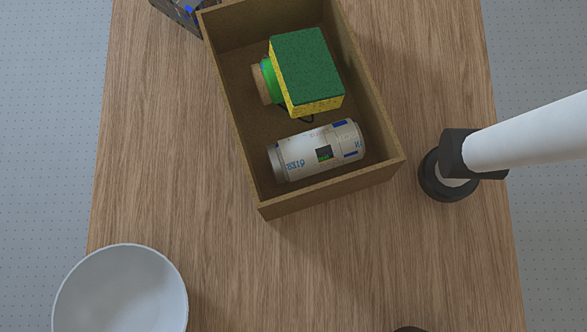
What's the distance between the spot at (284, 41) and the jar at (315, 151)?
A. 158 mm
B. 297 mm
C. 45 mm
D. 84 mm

A

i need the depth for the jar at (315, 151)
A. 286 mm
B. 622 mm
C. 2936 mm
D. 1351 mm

B

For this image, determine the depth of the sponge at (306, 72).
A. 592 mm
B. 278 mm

A

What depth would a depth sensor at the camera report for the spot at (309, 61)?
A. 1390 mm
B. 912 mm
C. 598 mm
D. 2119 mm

C

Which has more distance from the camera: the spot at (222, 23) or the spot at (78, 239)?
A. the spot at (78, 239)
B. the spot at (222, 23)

A

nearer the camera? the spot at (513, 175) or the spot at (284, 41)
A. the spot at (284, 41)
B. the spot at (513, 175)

A

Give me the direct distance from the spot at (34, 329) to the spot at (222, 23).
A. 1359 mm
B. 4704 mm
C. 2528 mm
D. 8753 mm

A

